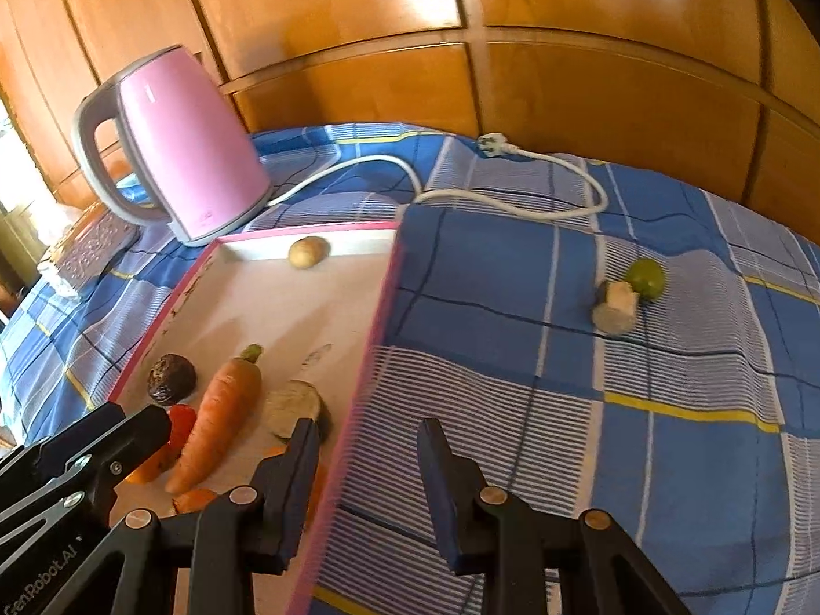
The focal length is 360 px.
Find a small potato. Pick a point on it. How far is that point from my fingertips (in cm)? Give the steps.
Where the fingertips would meet: pixel (369, 430), depth ≈ 12.9 cm
Small potato: pixel (308, 251), depth ≈ 29.0 cm
Forward = object depth − fingertip depth = 29.0 − 12.9 = 16.1 cm
Right of the fingertips ≈ -5.0 cm
Down from the fingertips ≈ -10.3 cm
Total distance = √(forward² + right² + down²) = √(16.1² + (-5.0)² + (-10.3)²) = 19.8 cm
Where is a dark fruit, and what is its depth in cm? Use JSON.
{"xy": [171, 378], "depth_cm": 22.4}
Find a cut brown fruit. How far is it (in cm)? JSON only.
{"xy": [292, 400], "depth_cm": 18.6}
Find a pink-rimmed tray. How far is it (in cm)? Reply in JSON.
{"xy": [374, 333], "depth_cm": 21.2}
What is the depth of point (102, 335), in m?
0.343
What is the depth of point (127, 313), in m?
0.343
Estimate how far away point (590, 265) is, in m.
0.231
